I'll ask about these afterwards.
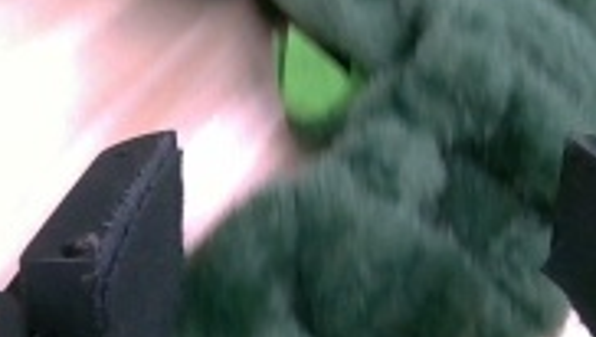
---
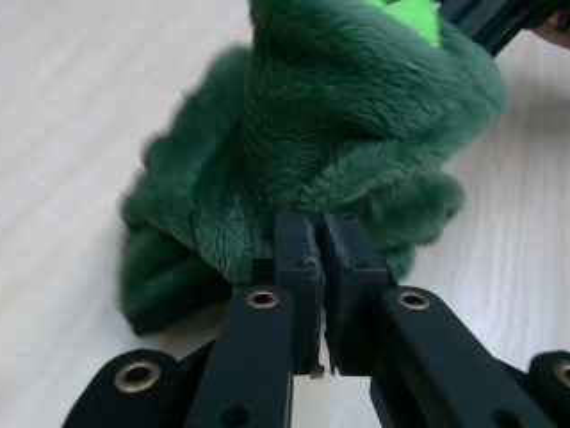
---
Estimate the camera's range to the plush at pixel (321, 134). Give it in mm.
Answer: 106 mm
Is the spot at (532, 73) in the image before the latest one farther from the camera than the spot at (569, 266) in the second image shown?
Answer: no
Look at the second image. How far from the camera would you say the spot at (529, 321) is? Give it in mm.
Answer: 182 mm
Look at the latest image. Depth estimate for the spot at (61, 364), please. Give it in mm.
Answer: 148 mm
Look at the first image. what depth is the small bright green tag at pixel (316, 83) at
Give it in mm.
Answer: 156 mm
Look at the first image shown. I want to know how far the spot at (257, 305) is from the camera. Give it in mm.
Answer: 107 mm
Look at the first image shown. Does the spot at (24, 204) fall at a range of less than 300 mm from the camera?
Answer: yes
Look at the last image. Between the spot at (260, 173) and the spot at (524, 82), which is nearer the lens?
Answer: the spot at (260, 173)
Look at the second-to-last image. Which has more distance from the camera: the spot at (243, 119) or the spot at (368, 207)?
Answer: the spot at (243, 119)
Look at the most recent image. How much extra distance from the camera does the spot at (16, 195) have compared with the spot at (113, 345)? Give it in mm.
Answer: 37 mm
